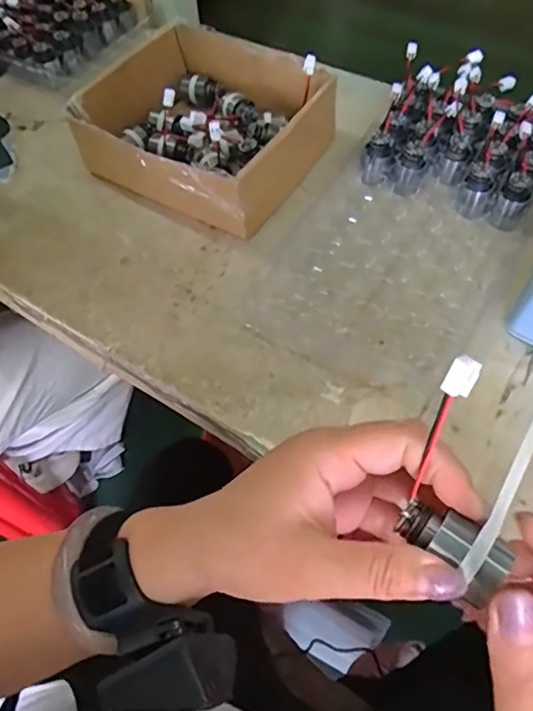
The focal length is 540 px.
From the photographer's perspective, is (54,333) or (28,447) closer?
(54,333)

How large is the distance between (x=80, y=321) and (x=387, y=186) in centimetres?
31.0

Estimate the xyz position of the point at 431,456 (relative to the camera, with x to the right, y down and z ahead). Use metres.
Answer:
(0.066, 0.040, 0.217)

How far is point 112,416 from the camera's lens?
969 millimetres

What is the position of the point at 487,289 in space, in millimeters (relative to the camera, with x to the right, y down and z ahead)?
(181, -54, 445)

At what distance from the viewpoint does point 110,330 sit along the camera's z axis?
46.0 centimetres

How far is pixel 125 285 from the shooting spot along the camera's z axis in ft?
1.59

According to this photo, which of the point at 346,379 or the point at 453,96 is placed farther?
the point at 453,96

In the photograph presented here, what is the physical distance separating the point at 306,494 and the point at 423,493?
0.160 feet

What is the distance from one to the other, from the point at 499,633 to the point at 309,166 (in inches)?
18.37

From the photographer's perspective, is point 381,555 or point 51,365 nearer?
point 381,555

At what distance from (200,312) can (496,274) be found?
0.818 feet

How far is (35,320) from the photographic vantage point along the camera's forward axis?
0.49 metres

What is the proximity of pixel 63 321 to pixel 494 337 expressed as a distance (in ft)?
1.17

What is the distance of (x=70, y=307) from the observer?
479mm

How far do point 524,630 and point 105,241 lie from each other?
45.7 centimetres

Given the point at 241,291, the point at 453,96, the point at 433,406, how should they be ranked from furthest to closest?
the point at 453,96 → the point at 241,291 → the point at 433,406

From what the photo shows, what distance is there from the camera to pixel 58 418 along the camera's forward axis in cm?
74.1

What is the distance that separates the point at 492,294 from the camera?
0.45 metres

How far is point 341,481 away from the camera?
0.23m

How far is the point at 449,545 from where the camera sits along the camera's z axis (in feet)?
0.69

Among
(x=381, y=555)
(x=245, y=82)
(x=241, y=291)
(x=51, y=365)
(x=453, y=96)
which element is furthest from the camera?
(x=51, y=365)

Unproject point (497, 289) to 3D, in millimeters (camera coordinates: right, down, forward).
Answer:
(189, -55, 447)
